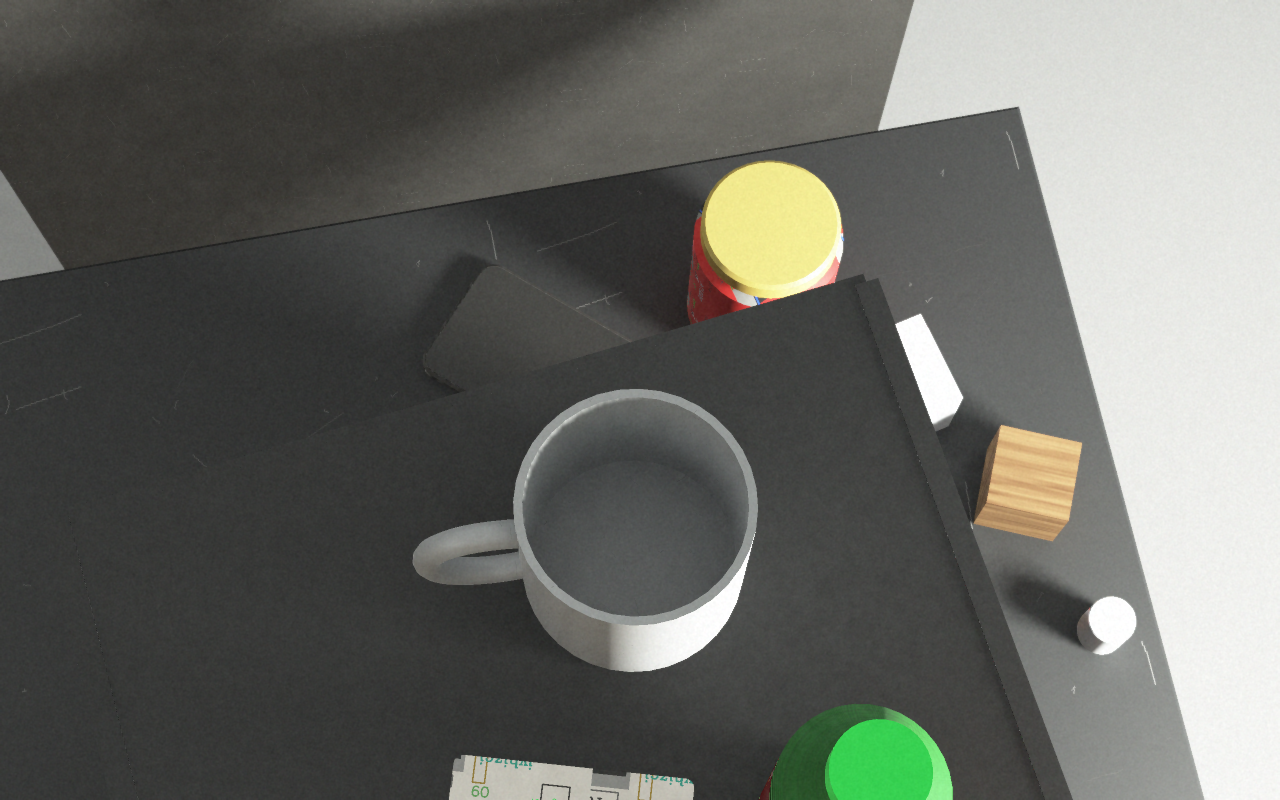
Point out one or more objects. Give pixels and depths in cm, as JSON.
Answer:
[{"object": "jar", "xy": [762, 239], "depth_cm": 106.9}, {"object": "block", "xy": [1027, 483], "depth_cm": 111.4}]

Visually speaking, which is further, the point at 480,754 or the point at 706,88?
the point at 706,88

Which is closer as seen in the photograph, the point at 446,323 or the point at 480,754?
the point at 480,754

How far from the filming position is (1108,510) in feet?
3.787

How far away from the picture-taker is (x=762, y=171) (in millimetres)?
1080

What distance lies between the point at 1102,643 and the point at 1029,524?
0.071m

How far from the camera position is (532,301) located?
46.32 inches

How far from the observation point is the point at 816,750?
2.169 ft

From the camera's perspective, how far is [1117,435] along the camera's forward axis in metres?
2.095

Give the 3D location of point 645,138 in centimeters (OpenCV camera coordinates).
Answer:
(0.4, -19.1, 160.9)

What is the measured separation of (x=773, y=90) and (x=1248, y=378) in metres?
0.757

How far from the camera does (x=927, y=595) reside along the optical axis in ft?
2.638

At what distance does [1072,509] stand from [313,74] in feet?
1.889

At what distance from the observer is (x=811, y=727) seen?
676 mm

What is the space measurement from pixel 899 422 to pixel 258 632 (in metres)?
0.249

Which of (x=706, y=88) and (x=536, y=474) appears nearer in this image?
(x=536, y=474)

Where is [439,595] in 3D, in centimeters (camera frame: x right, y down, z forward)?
(-7.3, 7.1, 80.1)

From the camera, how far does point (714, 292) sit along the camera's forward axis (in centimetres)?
109.1
